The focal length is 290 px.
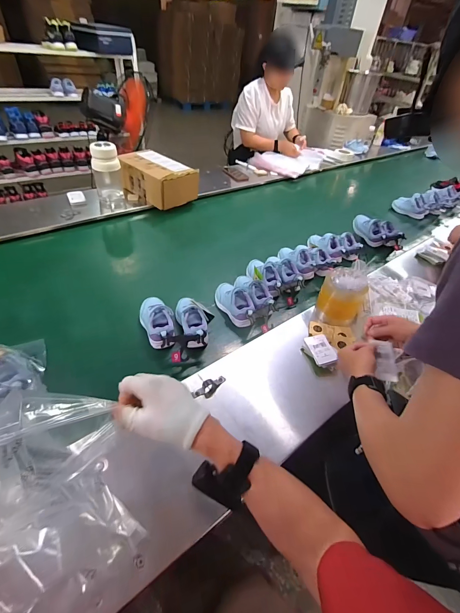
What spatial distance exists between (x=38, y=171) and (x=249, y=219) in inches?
65.28

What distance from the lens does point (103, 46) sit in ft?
5.675

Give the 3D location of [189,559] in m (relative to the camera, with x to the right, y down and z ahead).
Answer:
(-0.071, 0.440, 0.517)

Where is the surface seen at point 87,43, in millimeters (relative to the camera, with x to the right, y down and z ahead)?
(-844, -1559, 1725)

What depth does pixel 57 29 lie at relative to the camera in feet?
5.272

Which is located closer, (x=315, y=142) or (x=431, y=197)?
(x=431, y=197)

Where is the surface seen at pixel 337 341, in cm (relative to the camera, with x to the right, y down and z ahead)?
(26.6, 8.6, 73.0)

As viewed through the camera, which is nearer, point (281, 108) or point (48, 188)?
point (281, 108)

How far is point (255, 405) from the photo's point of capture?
61.5cm

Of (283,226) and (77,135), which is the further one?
(77,135)

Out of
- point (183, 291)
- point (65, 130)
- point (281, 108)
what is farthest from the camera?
point (65, 130)

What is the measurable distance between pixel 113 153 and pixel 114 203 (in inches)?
7.07

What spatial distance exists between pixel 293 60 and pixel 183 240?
119.5cm

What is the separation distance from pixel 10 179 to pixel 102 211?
1.334 m

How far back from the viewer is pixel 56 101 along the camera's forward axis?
5.989 ft

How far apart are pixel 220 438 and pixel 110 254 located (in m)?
0.762

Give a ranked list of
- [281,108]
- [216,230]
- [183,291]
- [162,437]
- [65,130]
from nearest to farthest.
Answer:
[162,437], [183,291], [216,230], [281,108], [65,130]

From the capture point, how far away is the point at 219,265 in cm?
100.2

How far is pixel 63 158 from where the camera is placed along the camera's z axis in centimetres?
201.9

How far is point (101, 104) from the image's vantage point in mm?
1421

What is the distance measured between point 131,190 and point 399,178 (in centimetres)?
169.3

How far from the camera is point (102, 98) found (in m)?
1.408

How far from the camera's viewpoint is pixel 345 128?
2.046 m
